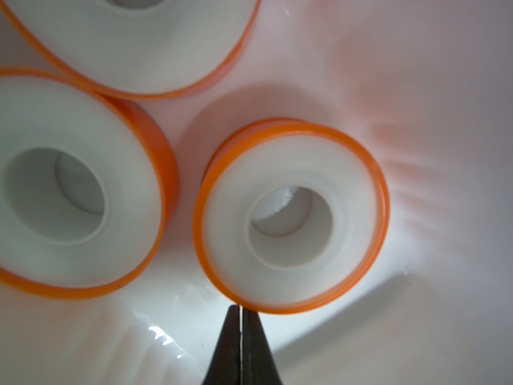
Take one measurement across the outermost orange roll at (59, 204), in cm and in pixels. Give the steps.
Physical size: about 6.9 cm
Opposite edges: (59, 77), (59, 298)
Apparent size = 298 - 77 = 221 px
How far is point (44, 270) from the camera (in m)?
0.077
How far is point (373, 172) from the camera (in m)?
0.070
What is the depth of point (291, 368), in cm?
13.2
